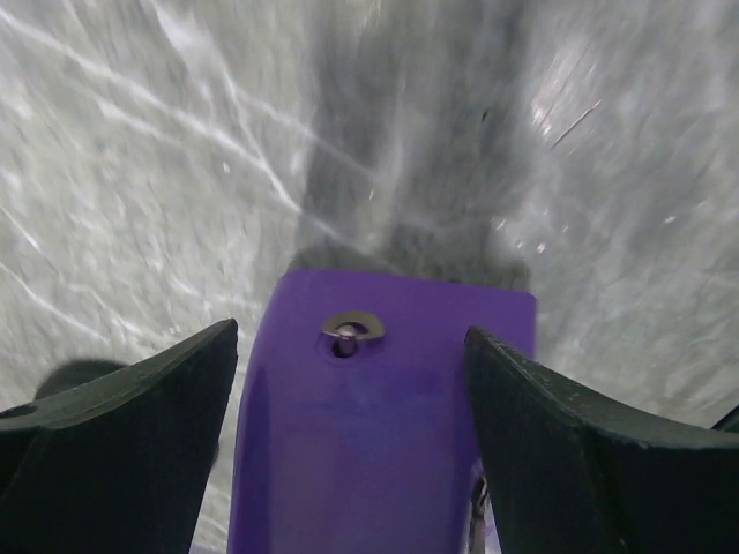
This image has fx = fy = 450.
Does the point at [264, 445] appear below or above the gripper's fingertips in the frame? below
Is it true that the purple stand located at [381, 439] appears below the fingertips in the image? yes
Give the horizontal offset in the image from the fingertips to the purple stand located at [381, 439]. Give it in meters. right by 0.011 m
